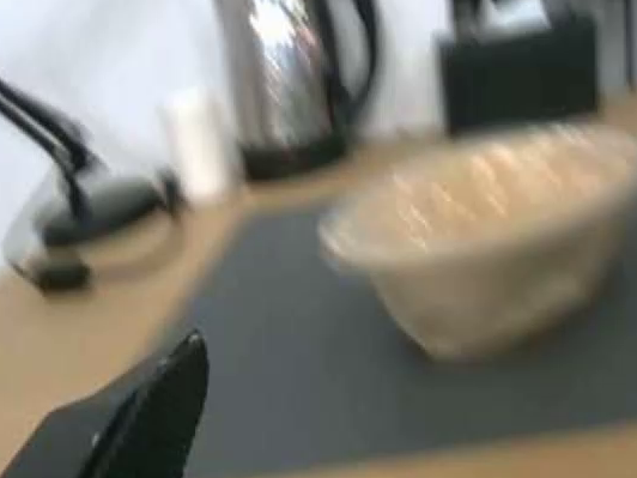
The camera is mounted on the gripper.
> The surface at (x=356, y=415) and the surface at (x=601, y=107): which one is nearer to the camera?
surface at (x=356, y=415)
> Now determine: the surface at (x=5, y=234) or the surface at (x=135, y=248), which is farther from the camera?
surface at (x=5, y=234)
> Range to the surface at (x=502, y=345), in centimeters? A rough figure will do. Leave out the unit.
33
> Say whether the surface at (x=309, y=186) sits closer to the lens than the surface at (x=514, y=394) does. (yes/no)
no
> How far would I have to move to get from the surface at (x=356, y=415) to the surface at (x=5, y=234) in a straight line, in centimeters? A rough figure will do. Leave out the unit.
89
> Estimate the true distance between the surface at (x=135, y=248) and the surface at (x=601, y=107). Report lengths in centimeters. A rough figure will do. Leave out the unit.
59
